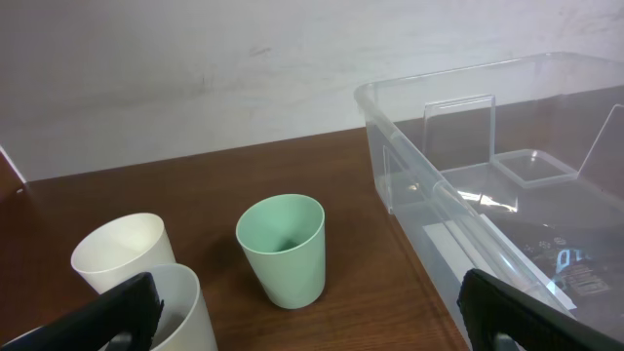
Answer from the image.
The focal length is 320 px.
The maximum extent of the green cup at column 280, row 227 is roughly 0.10 m.
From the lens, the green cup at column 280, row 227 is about 0.32 m away.
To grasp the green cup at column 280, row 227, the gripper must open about 0.06 m.
